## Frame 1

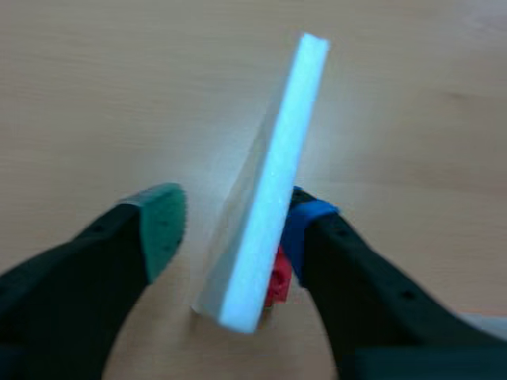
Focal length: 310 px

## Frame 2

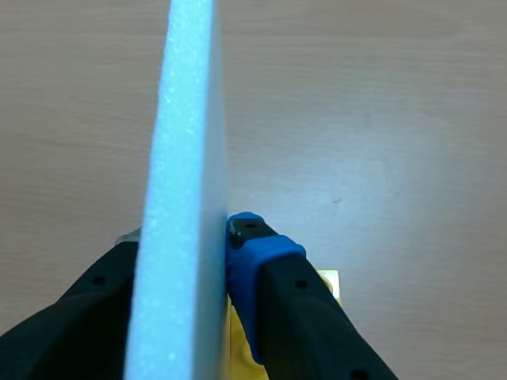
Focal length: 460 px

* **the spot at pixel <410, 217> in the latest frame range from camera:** 17.8 cm
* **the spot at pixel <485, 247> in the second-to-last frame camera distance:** 18.2 cm
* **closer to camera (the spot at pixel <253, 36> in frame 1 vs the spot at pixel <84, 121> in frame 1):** the spot at pixel <84, 121> in frame 1
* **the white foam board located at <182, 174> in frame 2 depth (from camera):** 7.2 cm
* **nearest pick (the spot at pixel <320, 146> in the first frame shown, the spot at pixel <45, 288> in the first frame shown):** the spot at pixel <45, 288> in the first frame shown
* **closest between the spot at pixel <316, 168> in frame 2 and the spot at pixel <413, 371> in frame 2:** the spot at pixel <413, 371> in frame 2
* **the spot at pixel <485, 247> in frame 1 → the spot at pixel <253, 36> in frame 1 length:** 19.8 cm
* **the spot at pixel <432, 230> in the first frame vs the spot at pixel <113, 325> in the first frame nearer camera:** the spot at pixel <113, 325> in the first frame
